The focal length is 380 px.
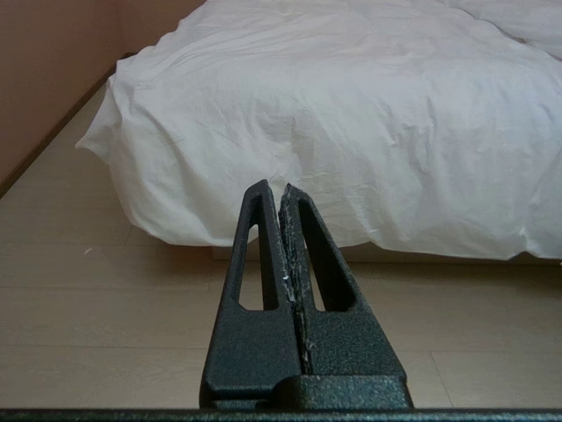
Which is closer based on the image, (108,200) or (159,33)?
(108,200)

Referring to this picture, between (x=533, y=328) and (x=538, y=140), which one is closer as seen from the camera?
(x=538, y=140)

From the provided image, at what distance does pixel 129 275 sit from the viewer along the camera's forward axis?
1147mm

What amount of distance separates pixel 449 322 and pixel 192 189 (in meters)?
0.803

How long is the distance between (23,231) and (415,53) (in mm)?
1388

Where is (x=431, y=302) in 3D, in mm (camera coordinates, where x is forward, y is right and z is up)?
(1152, 438, -268)

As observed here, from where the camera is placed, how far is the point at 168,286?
1125 mm

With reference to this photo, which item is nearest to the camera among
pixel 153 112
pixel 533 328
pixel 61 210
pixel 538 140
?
pixel 153 112

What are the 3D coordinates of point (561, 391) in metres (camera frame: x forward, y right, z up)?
(0.978, 0.681, -0.441)

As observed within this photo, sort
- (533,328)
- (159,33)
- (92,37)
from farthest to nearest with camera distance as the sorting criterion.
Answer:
1. (159,33)
2. (92,37)
3. (533,328)

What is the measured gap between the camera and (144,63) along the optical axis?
0.923 meters

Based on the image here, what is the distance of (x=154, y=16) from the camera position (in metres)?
2.791

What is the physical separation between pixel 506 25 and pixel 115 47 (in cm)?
238.2

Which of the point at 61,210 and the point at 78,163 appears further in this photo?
the point at 78,163

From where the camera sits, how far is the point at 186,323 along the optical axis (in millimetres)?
1030

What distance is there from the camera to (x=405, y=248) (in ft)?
3.364

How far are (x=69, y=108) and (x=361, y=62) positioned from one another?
167.0 centimetres

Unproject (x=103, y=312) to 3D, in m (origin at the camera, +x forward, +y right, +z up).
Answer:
(1.034, -0.503, -0.286)

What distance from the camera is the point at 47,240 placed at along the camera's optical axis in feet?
4.077

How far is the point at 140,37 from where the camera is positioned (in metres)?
2.868

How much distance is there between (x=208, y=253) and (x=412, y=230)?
63.2 centimetres

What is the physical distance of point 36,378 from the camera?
2.844 ft

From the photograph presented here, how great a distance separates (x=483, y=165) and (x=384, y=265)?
45.3cm
